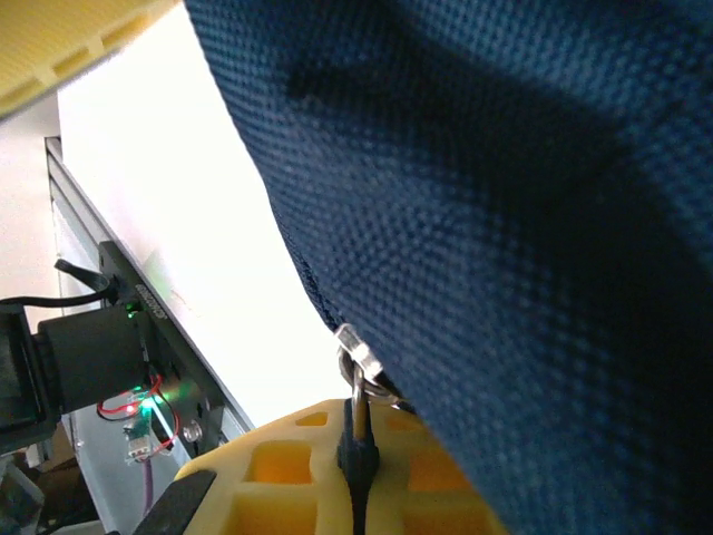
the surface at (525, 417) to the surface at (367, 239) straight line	3.3 cm
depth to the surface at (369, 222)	6.7 cm
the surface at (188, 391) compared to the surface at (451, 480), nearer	the surface at (451, 480)
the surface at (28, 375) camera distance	25.2 cm
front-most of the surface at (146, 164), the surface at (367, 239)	the surface at (367, 239)
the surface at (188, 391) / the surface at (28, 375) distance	9.2 cm
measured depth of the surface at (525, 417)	5.3 cm
